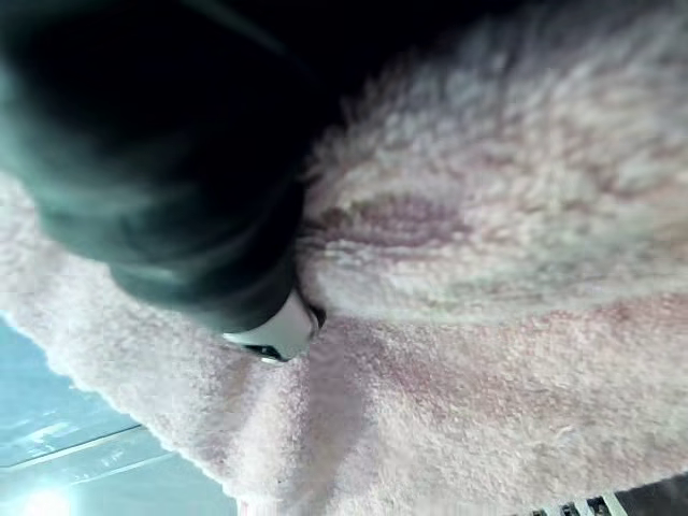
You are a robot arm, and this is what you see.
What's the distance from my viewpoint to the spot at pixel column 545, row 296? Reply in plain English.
The spot at pixel column 545, row 296 appears at a camera distance of 10.7 centimeters.
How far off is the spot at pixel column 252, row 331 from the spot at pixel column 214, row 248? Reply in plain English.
A straight line from the spot at pixel column 214, row 248 to the spot at pixel column 252, row 331 would be 3.8 centimeters long.
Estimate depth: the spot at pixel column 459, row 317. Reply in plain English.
Seen from the camera, the spot at pixel column 459, row 317 lies at a depth of 10.6 centimeters.
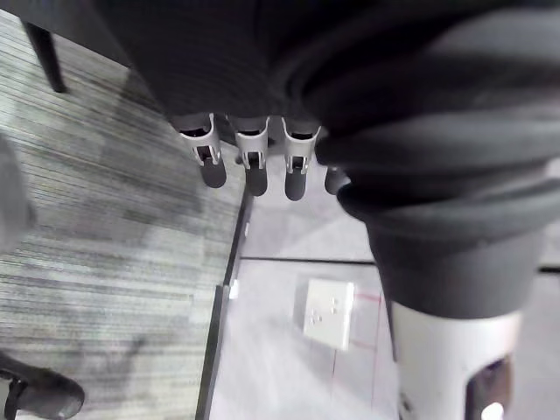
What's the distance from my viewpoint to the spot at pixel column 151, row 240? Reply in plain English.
The spot at pixel column 151, row 240 appears at a camera distance of 59.2 centimeters.
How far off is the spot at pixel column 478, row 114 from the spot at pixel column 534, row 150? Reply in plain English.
A straight line from the spot at pixel column 534, row 150 to the spot at pixel column 478, row 114 would be 1.1 centimeters long.
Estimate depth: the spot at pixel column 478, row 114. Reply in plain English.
Seen from the camera, the spot at pixel column 478, row 114 lies at a depth of 4.4 centimeters.
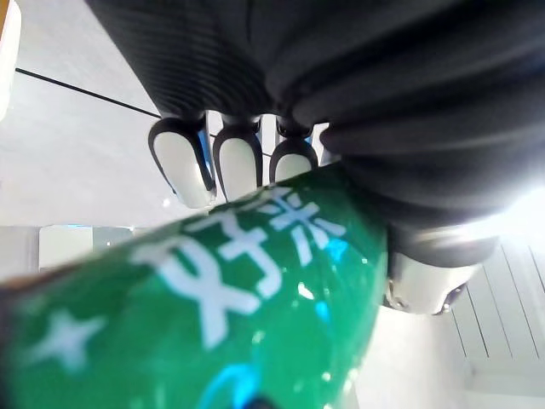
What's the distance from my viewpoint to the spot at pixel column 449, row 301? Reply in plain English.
The spot at pixel column 449, row 301 appears at a camera distance of 8.7 centimeters.
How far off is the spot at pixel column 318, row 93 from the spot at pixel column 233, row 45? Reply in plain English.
A straight line from the spot at pixel column 233, row 45 to the spot at pixel column 318, row 93 would be 2.3 centimeters long.
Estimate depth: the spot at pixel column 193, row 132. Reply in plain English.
Seen from the camera, the spot at pixel column 193, row 132 lies at a depth of 9.0 centimeters.
